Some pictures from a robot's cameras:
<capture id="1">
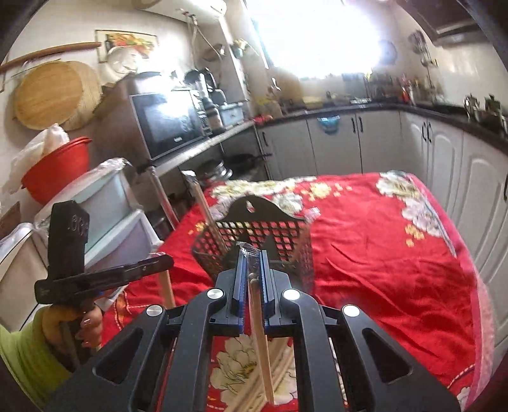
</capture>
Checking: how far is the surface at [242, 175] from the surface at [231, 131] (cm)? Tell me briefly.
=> ~36.0cm
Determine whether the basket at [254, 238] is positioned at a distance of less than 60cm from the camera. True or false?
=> true
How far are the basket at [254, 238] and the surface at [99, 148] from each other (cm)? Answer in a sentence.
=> They're about 83.1cm apart.
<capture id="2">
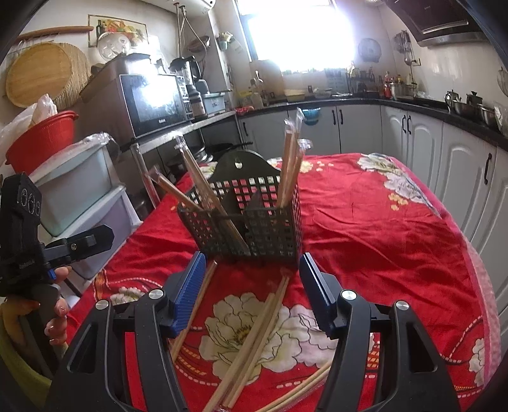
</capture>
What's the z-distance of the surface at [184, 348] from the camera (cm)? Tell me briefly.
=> Somewhere near 19.0cm.
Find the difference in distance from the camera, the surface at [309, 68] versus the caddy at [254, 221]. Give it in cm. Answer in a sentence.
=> It's 137.5cm deeper.
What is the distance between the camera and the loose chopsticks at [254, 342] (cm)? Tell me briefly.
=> Somewhere near 18.7cm.
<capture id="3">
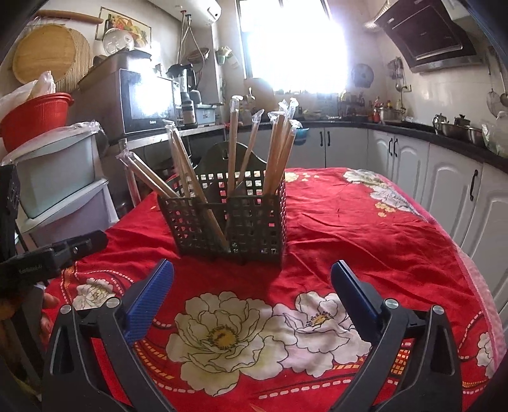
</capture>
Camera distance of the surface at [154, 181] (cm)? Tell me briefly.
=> Approximately 24.4cm.
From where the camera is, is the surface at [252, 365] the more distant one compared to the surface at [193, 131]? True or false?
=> false
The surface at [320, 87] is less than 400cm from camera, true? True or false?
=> true
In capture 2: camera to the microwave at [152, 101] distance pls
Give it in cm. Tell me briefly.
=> Around 62.5cm.
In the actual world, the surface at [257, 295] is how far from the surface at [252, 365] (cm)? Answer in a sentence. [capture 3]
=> The distance is about 8.9cm.
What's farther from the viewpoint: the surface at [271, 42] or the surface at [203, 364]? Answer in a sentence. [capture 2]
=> My answer is the surface at [271, 42].
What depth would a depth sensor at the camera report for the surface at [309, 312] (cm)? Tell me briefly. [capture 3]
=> Around 18.0cm.
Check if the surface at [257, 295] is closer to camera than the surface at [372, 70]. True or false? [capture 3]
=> true
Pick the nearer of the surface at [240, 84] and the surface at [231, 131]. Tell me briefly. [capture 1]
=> The surface at [231, 131].
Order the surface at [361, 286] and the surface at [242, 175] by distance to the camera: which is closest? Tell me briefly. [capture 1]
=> Looks like the surface at [361, 286].
